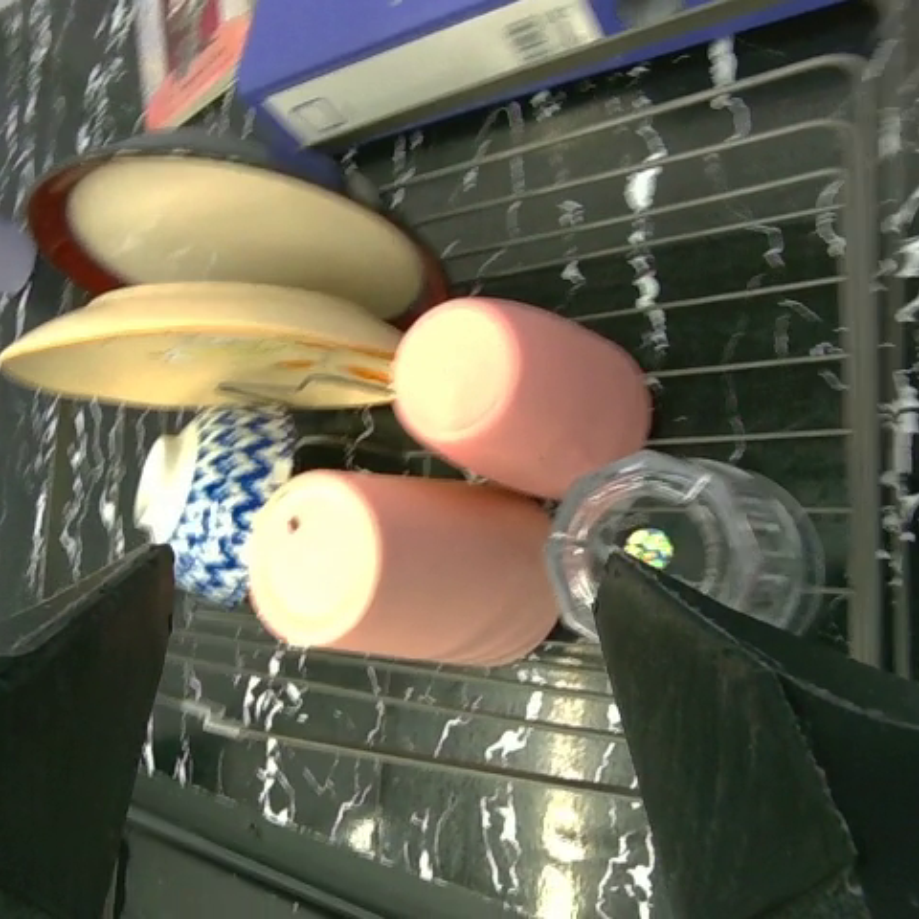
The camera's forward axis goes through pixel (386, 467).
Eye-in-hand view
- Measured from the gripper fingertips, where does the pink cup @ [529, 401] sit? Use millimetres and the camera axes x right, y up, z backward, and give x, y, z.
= (50, 42, -105)
